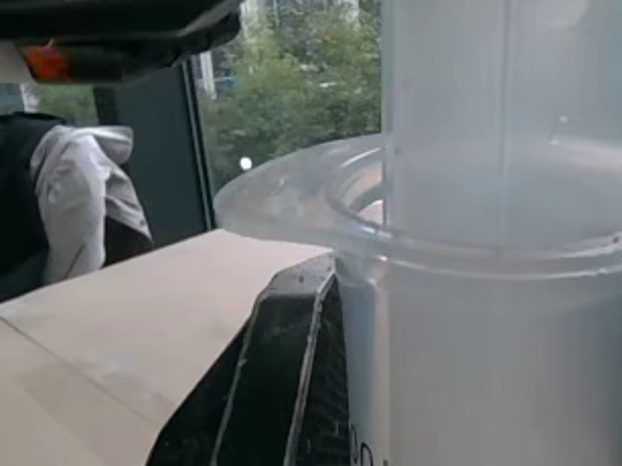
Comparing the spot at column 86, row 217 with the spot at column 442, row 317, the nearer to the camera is the spot at column 442, row 317.
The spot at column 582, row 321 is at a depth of 0.07 m.
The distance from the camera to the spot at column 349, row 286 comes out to 0.08 m.
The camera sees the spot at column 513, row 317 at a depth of 0.08 m.
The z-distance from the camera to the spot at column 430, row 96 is 0.07 m.
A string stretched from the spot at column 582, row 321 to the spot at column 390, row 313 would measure 0.02 m.
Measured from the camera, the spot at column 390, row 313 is 0.08 m away.
